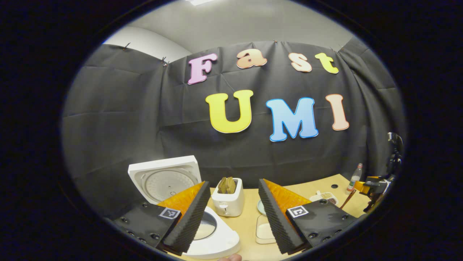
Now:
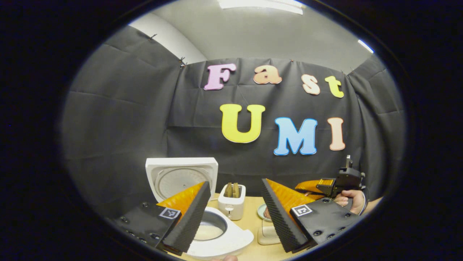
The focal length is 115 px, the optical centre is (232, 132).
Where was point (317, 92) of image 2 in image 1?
[309, 69]
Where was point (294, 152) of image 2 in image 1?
[293, 136]
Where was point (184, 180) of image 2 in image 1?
[168, 181]
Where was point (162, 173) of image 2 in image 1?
[145, 177]
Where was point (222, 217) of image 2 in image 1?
[212, 215]
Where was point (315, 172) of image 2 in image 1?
[320, 156]
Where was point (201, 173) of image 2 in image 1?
[182, 173]
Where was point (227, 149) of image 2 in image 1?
[221, 141]
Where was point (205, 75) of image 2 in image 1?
[187, 70]
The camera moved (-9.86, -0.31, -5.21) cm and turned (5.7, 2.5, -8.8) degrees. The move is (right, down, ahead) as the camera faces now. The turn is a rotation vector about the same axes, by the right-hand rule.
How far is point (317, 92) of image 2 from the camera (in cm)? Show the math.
Same point in image 1: (309, 69)
Lens distortion: too large to triangulate
Depth by eye ≈ 75.4 cm
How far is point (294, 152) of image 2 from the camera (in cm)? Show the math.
Same point in image 1: (293, 136)
Lens distortion: too large to triangulate
Depth by eye ≈ 75.0 cm
